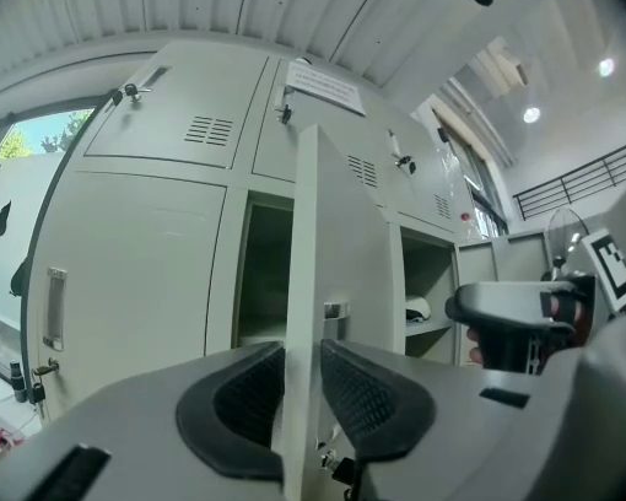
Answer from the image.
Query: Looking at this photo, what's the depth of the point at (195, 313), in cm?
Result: 18.7
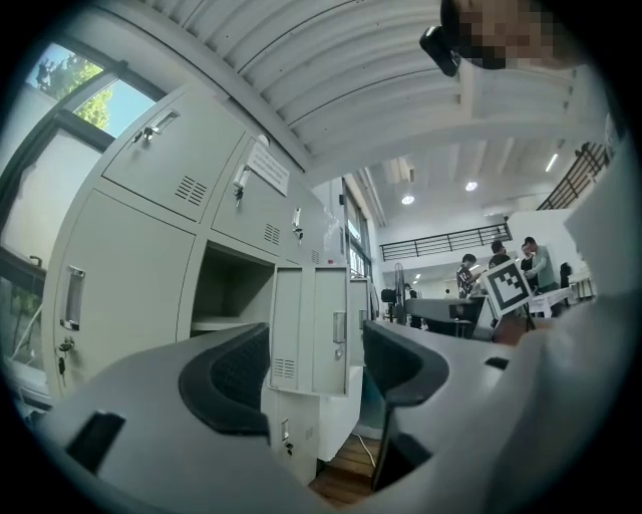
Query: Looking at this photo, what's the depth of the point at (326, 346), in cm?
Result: 41.8
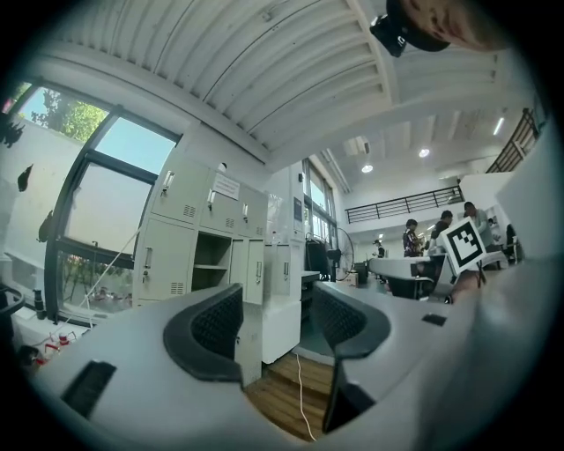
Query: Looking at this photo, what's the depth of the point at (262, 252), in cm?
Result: 82.9
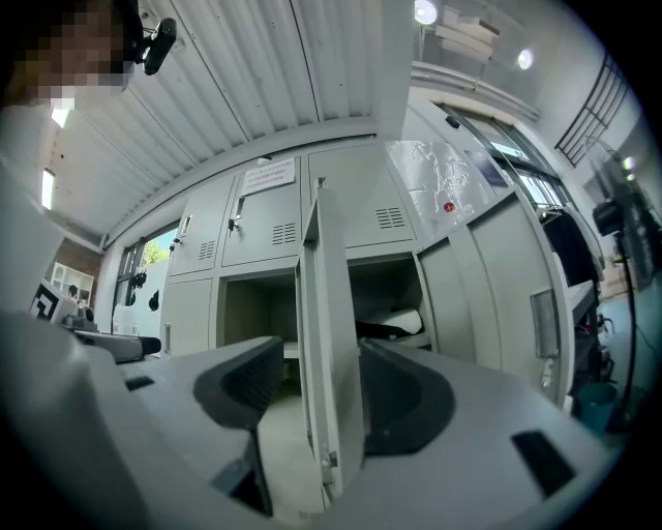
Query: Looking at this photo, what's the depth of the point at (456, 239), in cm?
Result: 23.7
